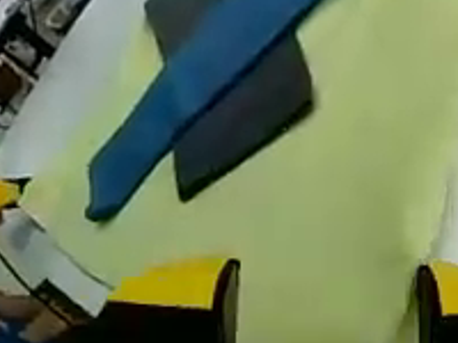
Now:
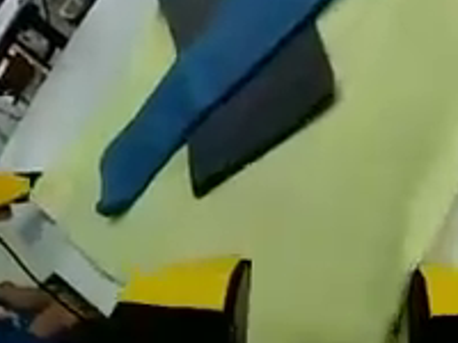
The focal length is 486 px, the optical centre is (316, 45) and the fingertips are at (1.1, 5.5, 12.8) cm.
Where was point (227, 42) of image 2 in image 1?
[212, 50]
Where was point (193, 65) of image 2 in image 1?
[179, 72]
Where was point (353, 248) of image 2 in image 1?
[339, 251]
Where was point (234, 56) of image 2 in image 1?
[219, 63]
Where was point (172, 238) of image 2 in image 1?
[160, 243]
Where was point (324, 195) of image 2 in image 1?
[304, 198]
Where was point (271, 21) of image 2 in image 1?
[254, 31]
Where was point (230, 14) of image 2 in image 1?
[215, 24]
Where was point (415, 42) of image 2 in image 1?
[390, 50]
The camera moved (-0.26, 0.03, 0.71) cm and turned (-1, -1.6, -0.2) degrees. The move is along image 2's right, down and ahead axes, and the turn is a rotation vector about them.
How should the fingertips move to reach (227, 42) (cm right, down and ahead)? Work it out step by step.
Same point in image 1: (212, 50)
Lens distortion: small
With the camera's turn undone = (212, 50) rotated by (1, 1.6, 0.2) degrees = (226, 41)
Shift in x = 226 - 227 = -1 px, too small to triangulate
Depth by eye ~ 30.0 cm
Right of the camera = (x - centre x) * depth / focal length = (227 - 316) * 30.0 / 486 = -5.5 cm
Down from the camera = (y - centre y) * depth / focal length = (42 - 45) * 30.0 / 486 = -0.2 cm
From the fingertips = (right, down, depth) - fingertips = (-5.5, -0.2, 30.0) - (1.1, 5.5, 12.8) = (-6.6, -5.7, 17.2) cm
Is that point where the fingertips would close? no
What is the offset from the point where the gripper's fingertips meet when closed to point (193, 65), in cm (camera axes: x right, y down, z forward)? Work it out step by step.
Same point in image 1: (179, 72)
Lens distortion: small
With the camera's turn undone = (179, 72) rotated by (1, 1.6, 0.2) degrees = (194, 63)
Shift in y = 63 - 65 = -2 px, too small to triangulate
Depth by eye ~ 31.4 cm
Right of the camera ~ -8.1 cm
Down from the camera ~ 1.3 cm
From the fingertips = (right, down, depth) - fingertips = (-8.1, 1.3, 31.4) - (1.1, 5.5, 12.8) = (-9.2, -4.2, 18.6) cm
Is that point where the fingertips would close? no
